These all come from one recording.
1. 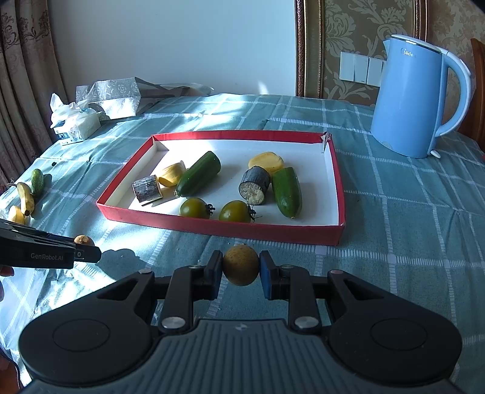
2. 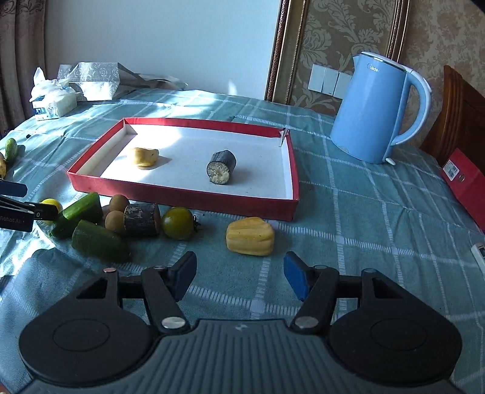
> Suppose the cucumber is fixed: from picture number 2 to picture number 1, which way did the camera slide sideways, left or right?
Left.
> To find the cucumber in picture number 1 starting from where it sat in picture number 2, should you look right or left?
Right.
